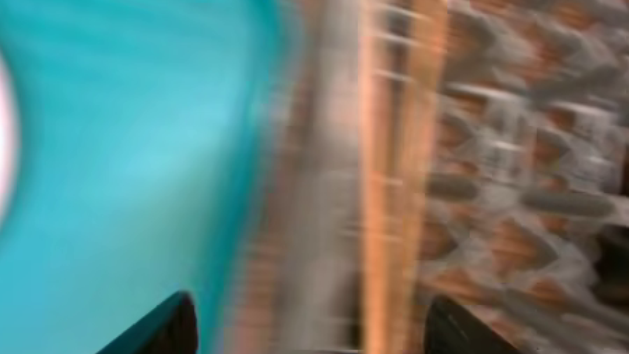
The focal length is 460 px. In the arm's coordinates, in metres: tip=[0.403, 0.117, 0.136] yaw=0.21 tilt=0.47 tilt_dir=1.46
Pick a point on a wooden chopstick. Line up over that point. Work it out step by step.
Wooden chopstick: at (376, 183)
Where the gripper would land: (267, 224)
Offset right in the image ≈ 0.055 m
Offset up in the image ≈ 0.021 m
Image right, in the arm's axes = (cos(yaw), sin(yaw)) = (cos(0.21), sin(0.21)) = (0.978, 0.208)
Image up, in the arm's axes = (-sin(yaw), cos(yaw)) = (-0.208, 0.978)
Move = offset right × image right + offset up × image up = 0.055 × (0.978, 0.208) + 0.021 × (-0.208, 0.978) = (0.049, 0.032) m
Target = tip + move = (0.403, 0.117) + (0.049, 0.032) = (0.452, 0.149) m
Distance to move = √(0.049² + 0.032²) = 0.059 m
Lined up before the move (within 0.02 m)? 0.059 ≥ 0.02, so no
